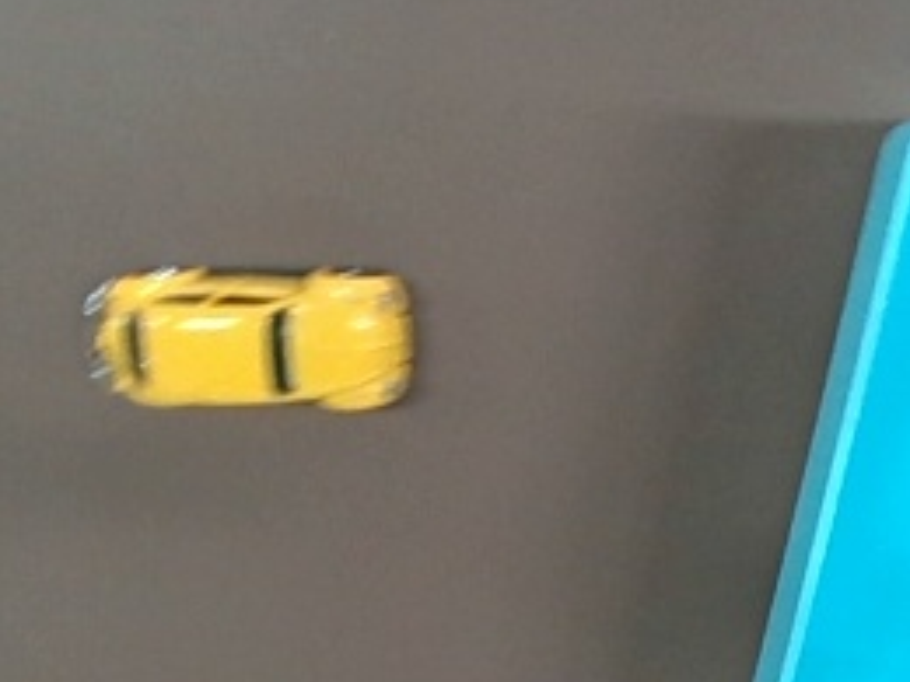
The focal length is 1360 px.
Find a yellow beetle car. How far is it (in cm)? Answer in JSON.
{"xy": [176, 337], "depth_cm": 45.2}
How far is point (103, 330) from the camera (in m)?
0.483
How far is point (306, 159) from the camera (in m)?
0.468
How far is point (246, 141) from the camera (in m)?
0.466
